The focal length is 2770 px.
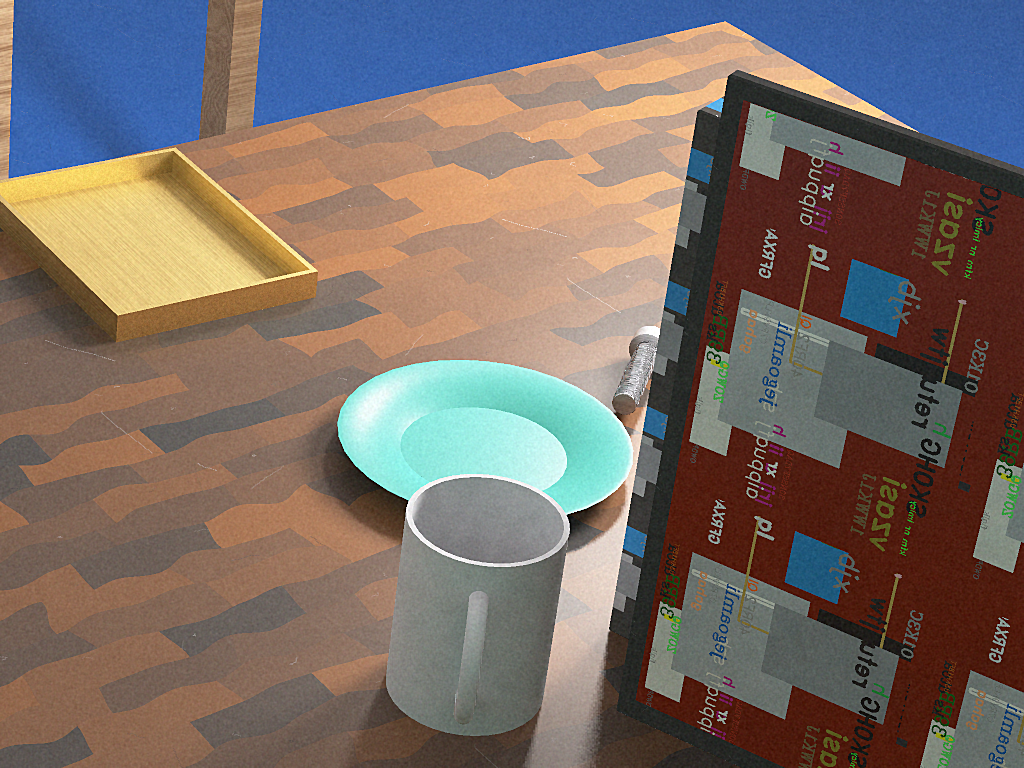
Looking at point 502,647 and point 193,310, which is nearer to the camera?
point 502,647

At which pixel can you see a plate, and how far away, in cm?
(485, 430), 167.6 cm

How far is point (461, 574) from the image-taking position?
1.377 metres

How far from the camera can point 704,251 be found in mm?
1196

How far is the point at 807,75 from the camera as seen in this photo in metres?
2.199

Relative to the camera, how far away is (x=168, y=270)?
1.799m

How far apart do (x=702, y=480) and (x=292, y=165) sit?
2.549 ft

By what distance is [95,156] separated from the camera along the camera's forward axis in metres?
3.799

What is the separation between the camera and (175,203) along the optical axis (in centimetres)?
187.9

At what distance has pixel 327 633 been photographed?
1487mm

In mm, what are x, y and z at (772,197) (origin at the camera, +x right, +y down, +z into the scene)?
(110, -79, 1167)

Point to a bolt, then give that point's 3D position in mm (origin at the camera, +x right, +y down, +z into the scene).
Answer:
(637,370), at (78, -8, 1728)

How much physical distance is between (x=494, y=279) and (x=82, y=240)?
273 mm

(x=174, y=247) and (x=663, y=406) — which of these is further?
(x=174, y=247)

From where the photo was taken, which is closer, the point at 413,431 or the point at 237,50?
the point at 413,431

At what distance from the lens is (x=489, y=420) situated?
1686 millimetres

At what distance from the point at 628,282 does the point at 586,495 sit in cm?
29.2

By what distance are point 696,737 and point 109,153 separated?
2.631 meters

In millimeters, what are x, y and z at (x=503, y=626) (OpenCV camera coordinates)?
(-4, 122, 1393)
